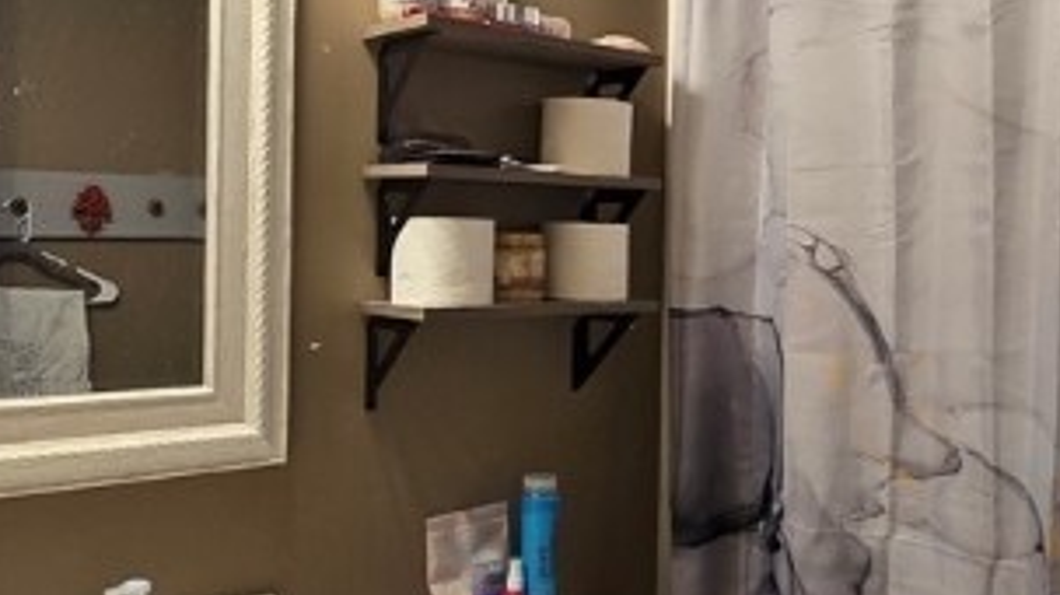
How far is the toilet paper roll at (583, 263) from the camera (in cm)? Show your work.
Edge pixels: (546, 263), (631, 263)
Real span ~ 12.1 cm
Apparent span = 631 - 546 = 85 px
Focal length ~ 1090 px
Depth = focal length * real span / apparent span = 1090 * 12.1 / 85 = 155.2 cm
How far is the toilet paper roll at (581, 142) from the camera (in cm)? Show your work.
Edge pixels: (539, 138), (633, 138)
Real span ~ 13.3 cm
Apparent span = 633 - 539 = 94 px
Depth = focal length * real span / apparent span = 1090 * 13.3 / 94 = 154.2 cm
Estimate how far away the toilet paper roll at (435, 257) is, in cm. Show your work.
Edge pixels: (389, 265), (495, 265)
Real span ~ 13.3 cm
Apparent span = 495 - 389 = 106 px
Depth = focal length * real span / apparent span = 1090 * 13.3 / 106 = 136.8 cm
